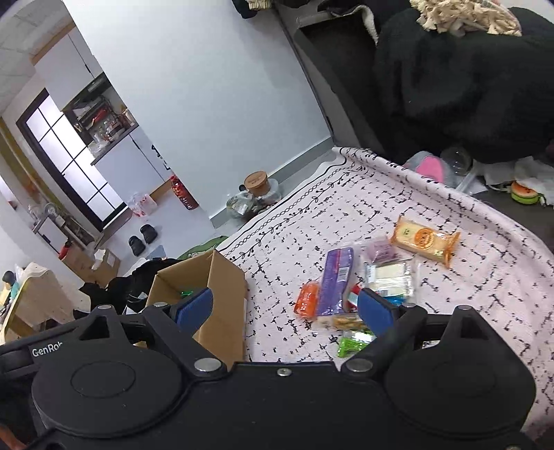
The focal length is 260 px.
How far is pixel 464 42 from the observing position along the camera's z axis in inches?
9.94

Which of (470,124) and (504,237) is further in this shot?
(470,124)

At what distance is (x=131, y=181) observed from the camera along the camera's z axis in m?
2.262

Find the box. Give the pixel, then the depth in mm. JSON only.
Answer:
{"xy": [221, 294], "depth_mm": 360}

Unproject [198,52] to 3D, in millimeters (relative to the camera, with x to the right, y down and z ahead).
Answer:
(-439, -891, 1043)

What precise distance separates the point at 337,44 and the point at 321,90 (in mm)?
1025

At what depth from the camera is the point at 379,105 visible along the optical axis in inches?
16.05

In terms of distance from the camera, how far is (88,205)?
2.566 m

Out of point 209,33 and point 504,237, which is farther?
point 209,33

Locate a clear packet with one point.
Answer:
[389, 277]

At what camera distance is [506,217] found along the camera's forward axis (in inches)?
9.32

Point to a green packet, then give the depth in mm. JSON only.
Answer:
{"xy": [350, 344], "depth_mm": 282}

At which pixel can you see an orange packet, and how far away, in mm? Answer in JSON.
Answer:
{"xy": [306, 297], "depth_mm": 352}

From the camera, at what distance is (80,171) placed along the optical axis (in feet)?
7.658

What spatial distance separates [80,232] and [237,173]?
248.1 cm

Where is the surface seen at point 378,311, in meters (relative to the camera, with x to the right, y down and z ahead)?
(0.040, 0.036, 0.101)

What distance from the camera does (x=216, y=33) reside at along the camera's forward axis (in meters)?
1.020

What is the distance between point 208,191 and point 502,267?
56.79 inches

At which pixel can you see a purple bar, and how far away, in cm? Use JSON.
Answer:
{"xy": [334, 277], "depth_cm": 35.2}

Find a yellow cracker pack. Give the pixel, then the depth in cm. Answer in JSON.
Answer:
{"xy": [424, 240], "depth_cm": 31.6}

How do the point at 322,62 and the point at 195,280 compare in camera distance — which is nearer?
the point at 322,62

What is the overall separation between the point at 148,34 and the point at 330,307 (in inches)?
55.54

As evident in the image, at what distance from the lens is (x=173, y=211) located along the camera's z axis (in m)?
2.012
